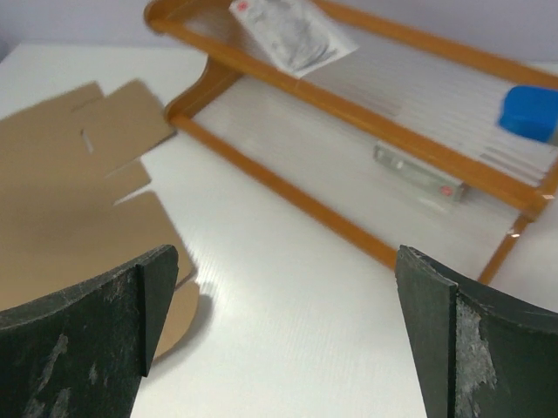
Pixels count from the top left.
Q1. Estimate the real-world distance between the spot at pixel (349, 233) and the spot at pixel (147, 235). Answer in inches. A rough figure will do. Reply in plain English.
A1. ~10 in

Q2. Tell me how far into the scene the spot at pixel (336, 139) sits, measured from the camera. Answer in inches. A rough figure will do. Reply in plain English.
A2. Approximately 21 in.

Q3. How far into the scene is the spot at pixel (147, 235), counting from the camera, in inches? A rough figure will do. Reply in plain English.
A3. 19 in from the camera.

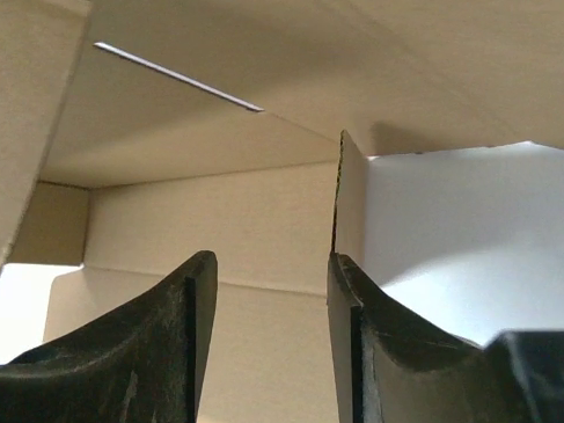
Q4. Estimate the real-world distance between the spot at pixel (55, 53) and the spot at pixel (451, 183). Answer in inches. A rough figure will do. Reply in plain English.
A4. ~5 in

Q5. Tell me how far into the scene the spot at pixel (55, 53) sits, measured from the camera. Answer in inches. A rough figure will do. Reply in plain English.
A5. Approximately 4 in.

Q6. How far into the scene is the spot at pixel (453, 240), counting from the camera, in inches? A rough figure will do. Reply in plain English.
A6. 7 in from the camera.

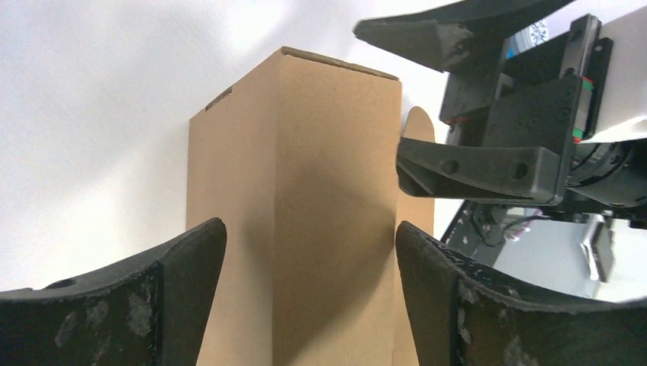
Q7. Estimate the real-world distance between the spot at pixel (62, 260) and the spot at pixel (355, 179). Answer in inches. A rough figure will do. Reply in plain English.
A7. ~9 in

Q8. Tell me how far into the scene the spot at pixel (182, 136) sits, measured from the camera. Answer in inches. A rough figure will do. Reply in plain English.
A8. Approximately 11 in.

Q9. How far into the scene is the spot at pixel (62, 260), counting from the camera, in inches? A rough figure will do. Reply in plain English.
A9. 9 in from the camera.

